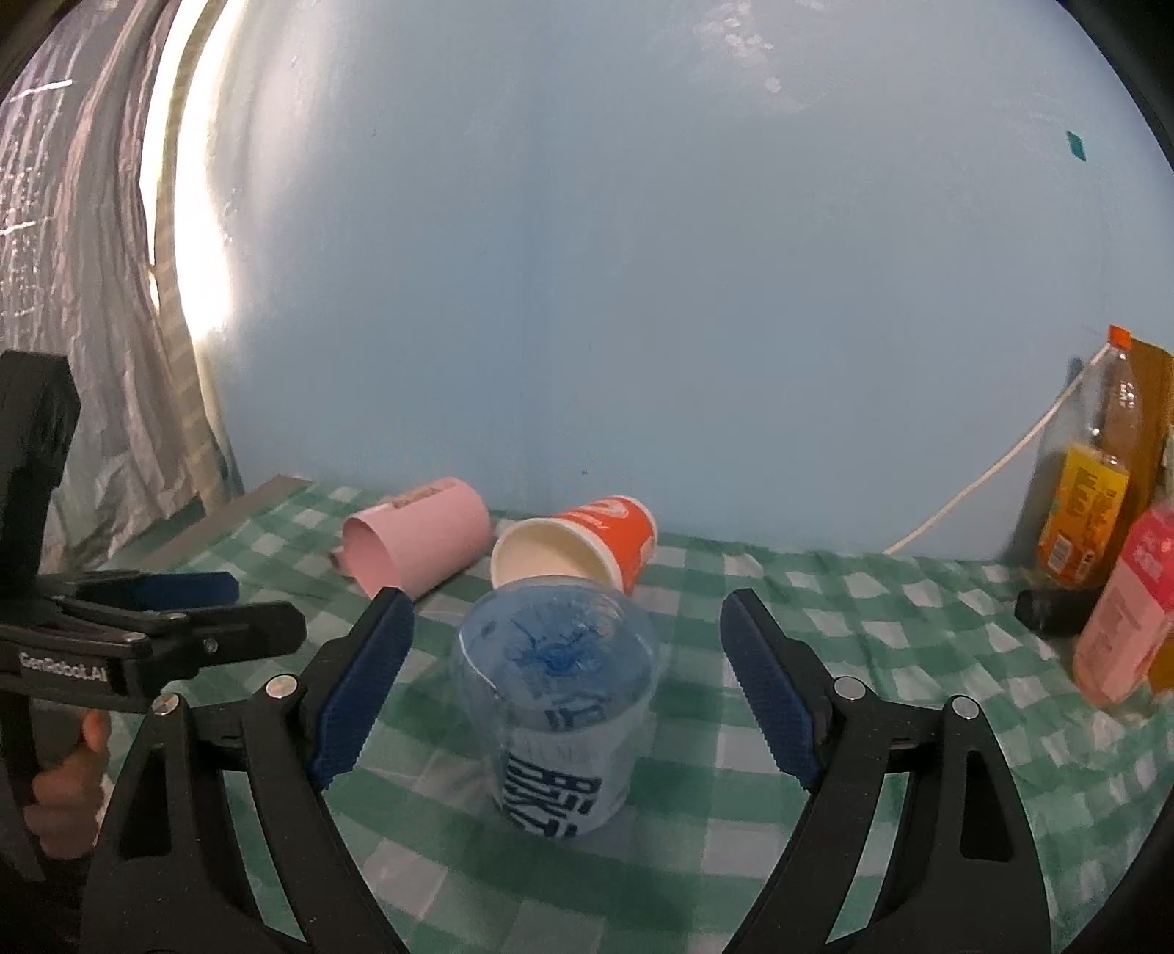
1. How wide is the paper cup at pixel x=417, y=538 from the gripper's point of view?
About 0.067 m.
